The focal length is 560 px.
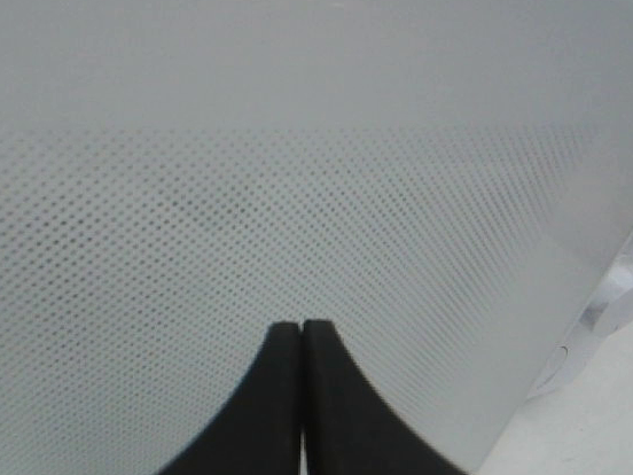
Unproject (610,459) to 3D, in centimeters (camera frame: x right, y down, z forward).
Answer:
(20.1, 15.2, 39.9)

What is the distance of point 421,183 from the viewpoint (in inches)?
8.93

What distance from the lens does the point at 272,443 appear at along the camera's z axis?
7.5 cm

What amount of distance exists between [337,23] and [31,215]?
115 millimetres

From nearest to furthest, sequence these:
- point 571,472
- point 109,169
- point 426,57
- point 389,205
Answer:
1. point 109,169
2. point 426,57
3. point 389,205
4. point 571,472

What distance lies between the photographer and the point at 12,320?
0.190 metres

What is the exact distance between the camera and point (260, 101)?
0.613 feet

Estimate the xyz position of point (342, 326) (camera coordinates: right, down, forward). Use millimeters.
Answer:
(11, 38, 244)

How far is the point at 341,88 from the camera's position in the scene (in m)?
0.195

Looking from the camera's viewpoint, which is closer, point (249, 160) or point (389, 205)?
point (249, 160)

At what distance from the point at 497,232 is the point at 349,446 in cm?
19.9

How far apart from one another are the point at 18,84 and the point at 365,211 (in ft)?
0.413

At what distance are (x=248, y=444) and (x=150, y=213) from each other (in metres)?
0.130

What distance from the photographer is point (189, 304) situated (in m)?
0.211

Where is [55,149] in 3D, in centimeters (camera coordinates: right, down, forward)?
(-7.9, -2.7, 17.1)

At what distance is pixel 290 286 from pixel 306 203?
0.035m

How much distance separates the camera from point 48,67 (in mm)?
160

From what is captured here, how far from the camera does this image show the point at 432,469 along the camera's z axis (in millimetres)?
69

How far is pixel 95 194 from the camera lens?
0.594ft

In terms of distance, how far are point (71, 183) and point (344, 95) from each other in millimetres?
95

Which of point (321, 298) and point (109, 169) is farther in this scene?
point (321, 298)

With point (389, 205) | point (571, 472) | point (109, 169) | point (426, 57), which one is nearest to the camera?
point (109, 169)
